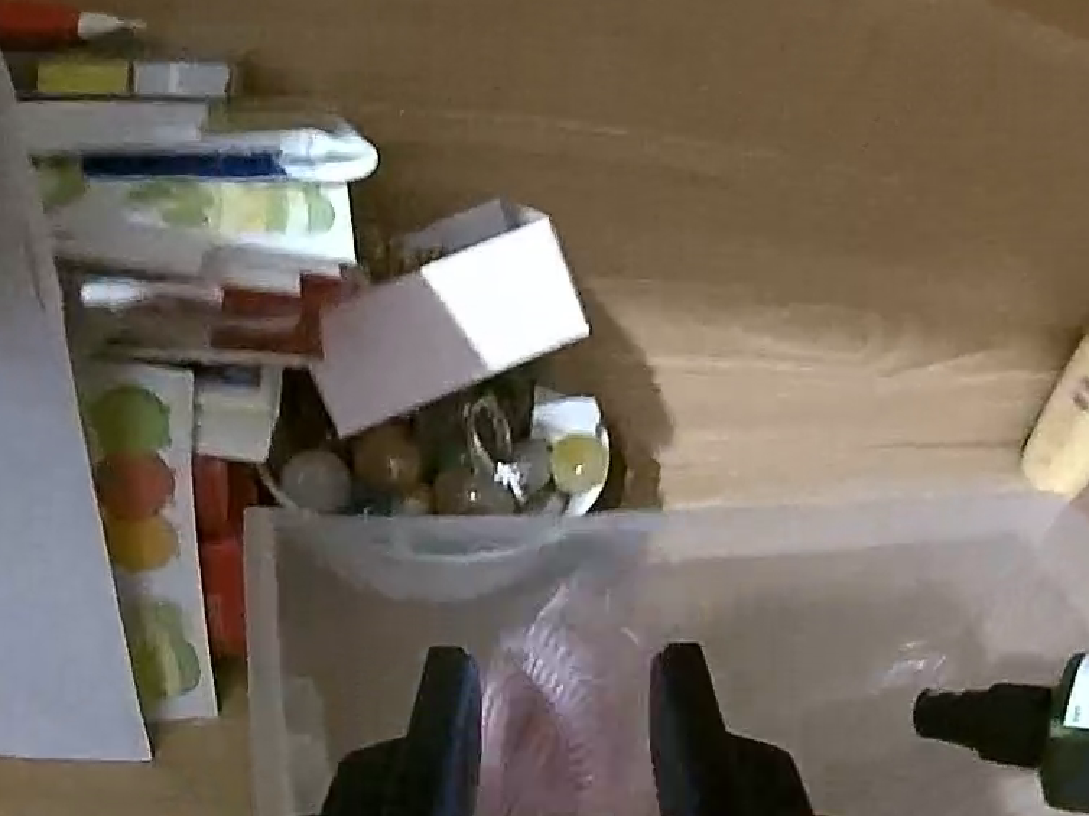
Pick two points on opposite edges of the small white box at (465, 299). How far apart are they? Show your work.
Physical size ~ 7.0 cm
Edges: (310, 366), (564, 257)
Size in the image = sqrt((564 - 310)**2 + (366 - 257)**2) = 276 px
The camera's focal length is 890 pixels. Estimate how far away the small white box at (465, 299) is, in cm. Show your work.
Depth = focal length * physical size / size in the image = 890 * 7.0 / 276 = 22.6 cm
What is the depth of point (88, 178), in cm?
15.6
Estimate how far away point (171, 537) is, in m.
0.190
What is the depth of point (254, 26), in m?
0.223
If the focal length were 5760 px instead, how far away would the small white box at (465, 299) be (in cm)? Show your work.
Depth = focal length * physical size / size in the image = 5760 * 7.0 / 276 = 146.1 cm
